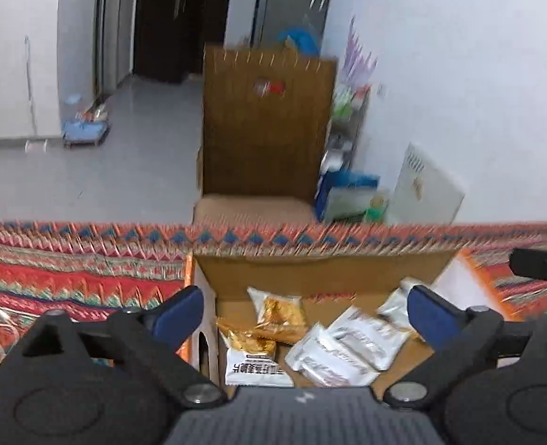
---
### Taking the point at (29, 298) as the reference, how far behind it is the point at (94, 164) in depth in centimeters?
178 cm

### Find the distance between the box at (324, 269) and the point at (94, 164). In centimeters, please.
219 cm

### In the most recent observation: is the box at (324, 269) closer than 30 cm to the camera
nope

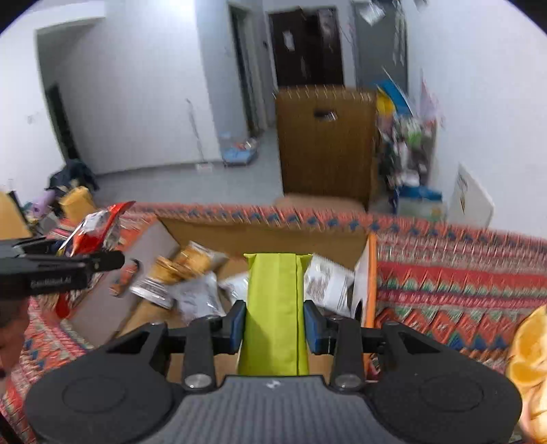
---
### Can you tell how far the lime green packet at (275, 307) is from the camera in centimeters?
13 cm

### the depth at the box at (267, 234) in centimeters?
33 cm

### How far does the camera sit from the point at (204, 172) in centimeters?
265 cm

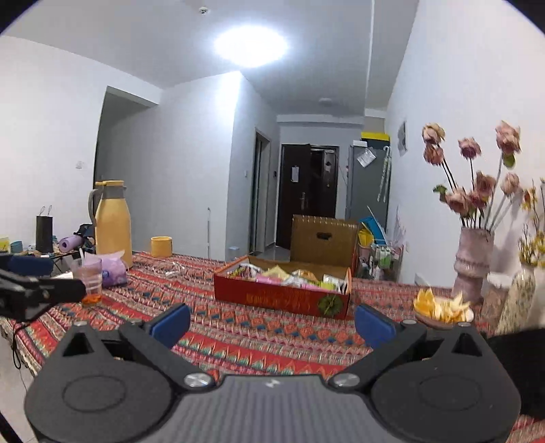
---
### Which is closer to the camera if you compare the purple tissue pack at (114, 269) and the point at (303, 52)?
the purple tissue pack at (114, 269)

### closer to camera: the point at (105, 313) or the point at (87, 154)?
the point at (105, 313)

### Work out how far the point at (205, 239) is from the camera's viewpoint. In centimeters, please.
327 cm

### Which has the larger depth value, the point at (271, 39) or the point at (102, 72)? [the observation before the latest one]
the point at (271, 39)

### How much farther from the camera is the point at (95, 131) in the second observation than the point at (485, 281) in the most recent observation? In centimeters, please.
221 cm

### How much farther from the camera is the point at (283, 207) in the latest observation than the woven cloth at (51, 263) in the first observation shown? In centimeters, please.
456 cm

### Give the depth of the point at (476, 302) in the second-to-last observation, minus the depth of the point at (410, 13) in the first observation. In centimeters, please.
-108 cm

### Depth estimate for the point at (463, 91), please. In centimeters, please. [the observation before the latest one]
81 cm

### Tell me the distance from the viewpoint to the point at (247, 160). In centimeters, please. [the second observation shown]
263 cm

